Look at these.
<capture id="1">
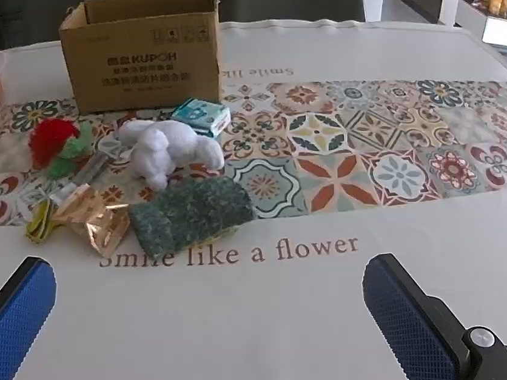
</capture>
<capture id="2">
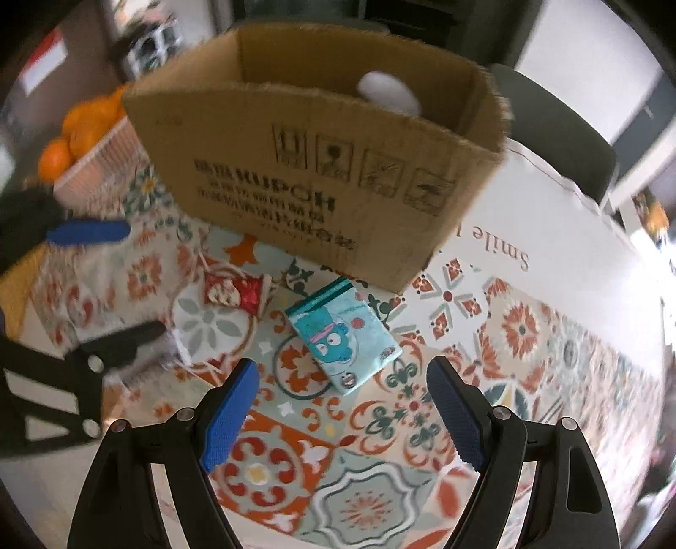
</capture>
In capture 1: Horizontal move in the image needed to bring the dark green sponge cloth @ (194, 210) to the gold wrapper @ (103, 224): left.
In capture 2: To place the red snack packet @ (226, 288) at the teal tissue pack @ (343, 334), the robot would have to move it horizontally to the right in the image.
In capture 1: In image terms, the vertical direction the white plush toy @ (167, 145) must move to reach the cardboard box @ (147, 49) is up.
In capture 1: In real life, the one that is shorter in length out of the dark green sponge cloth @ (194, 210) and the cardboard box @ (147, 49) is the dark green sponge cloth.
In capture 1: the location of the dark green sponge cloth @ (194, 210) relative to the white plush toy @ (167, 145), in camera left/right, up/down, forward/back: 0.034 m to the right, 0.070 m down and 0.044 m back
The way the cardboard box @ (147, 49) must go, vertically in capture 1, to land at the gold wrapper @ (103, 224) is down.
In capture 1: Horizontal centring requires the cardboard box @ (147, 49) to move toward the right.
